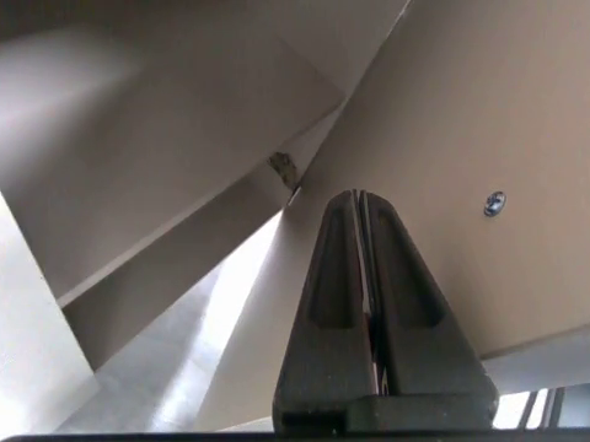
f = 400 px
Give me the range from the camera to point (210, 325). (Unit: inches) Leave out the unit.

28.8

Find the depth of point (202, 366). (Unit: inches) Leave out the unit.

27.6

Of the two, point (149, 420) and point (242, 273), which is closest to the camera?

point (149, 420)

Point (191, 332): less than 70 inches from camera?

yep

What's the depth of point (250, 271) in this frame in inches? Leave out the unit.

31.3

